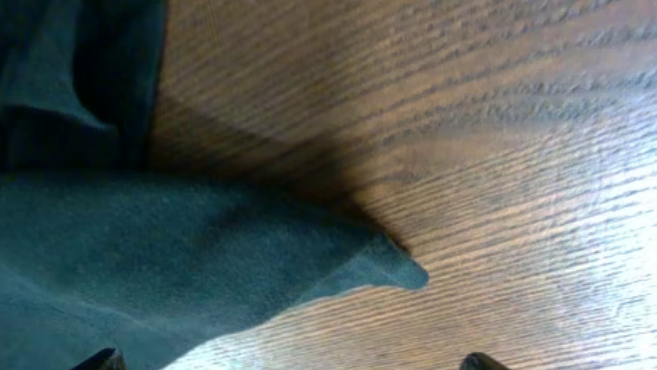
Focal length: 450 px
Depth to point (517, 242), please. about 13.0 cm
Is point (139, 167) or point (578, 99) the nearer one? point (578, 99)
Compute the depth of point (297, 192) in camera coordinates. about 14.0 cm
